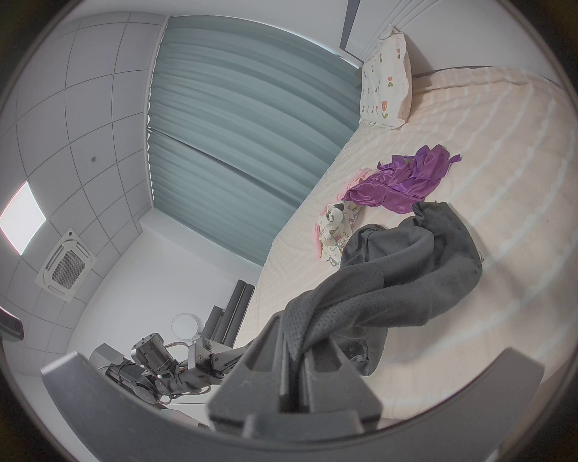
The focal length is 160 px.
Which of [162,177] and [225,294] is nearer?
[162,177]

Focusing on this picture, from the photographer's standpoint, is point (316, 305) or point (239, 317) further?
point (239, 317)

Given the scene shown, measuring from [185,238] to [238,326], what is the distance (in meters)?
1.94

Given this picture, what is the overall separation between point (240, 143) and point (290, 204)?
97.4 cm

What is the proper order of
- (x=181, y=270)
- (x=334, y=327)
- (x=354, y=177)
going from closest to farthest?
1. (x=334, y=327)
2. (x=354, y=177)
3. (x=181, y=270)

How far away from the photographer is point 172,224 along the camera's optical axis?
8.998ft

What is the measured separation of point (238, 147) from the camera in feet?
5.35

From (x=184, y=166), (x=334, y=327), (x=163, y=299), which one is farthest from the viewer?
(x=163, y=299)

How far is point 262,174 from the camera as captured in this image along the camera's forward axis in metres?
1.82

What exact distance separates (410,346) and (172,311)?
125.76 inches

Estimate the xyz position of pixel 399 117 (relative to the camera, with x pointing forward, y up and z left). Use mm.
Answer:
(435, 438, -427)

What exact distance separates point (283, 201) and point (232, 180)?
2.439 feet

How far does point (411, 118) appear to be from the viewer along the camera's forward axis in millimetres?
415

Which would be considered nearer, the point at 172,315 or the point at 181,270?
the point at 172,315

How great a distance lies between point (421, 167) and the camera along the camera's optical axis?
286 mm

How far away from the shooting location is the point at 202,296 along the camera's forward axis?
2513 mm

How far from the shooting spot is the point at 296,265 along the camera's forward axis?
2.805ft

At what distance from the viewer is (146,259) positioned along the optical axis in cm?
231.6

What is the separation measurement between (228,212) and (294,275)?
6.330 feet

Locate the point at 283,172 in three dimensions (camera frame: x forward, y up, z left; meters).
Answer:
(1.753, 0.687, 0.062)

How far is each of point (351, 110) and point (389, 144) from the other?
1.03m

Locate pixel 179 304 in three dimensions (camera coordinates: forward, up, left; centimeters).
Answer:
(225.6, -128.7, 192.5)

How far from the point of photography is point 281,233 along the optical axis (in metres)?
1.78
